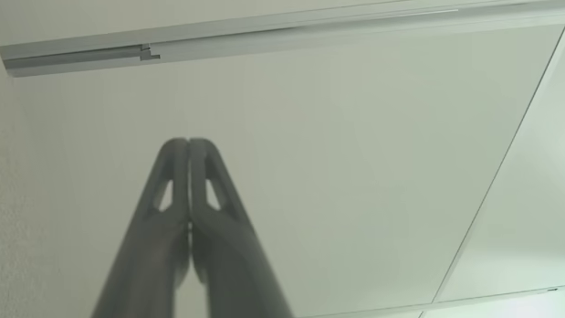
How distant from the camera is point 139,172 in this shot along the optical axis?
855 mm

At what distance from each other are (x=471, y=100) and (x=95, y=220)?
2.624 feet

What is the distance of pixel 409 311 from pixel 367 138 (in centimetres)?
71.4

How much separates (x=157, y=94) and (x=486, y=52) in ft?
1.941

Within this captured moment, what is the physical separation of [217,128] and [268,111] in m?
0.100

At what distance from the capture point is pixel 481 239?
1264 mm

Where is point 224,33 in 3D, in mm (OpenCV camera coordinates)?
(-94, -203, 710)

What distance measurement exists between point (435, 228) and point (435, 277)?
21.3 centimetres

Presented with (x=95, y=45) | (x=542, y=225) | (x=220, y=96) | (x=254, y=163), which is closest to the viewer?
(x=95, y=45)

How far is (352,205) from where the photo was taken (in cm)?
107.2

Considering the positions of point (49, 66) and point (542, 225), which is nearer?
point (49, 66)

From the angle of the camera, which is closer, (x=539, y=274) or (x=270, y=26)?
(x=270, y=26)

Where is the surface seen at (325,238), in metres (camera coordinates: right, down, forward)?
(0.098, 0.190, 1.133)

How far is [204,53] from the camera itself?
0.720 metres

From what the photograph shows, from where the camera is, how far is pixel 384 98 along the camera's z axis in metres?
0.878

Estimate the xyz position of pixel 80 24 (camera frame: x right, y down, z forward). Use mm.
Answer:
(-304, -204, 623)

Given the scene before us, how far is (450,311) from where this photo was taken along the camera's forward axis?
147.1 centimetres

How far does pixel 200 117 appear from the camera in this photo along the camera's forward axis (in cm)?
80.7

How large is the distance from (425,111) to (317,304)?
67.1cm

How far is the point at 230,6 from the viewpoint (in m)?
0.678

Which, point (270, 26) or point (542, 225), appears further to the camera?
point (542, 225)

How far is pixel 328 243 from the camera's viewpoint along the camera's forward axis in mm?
1151

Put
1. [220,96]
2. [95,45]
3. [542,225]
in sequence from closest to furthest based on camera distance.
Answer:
1. [95,45]
2. [220,96]
3. [542,225]
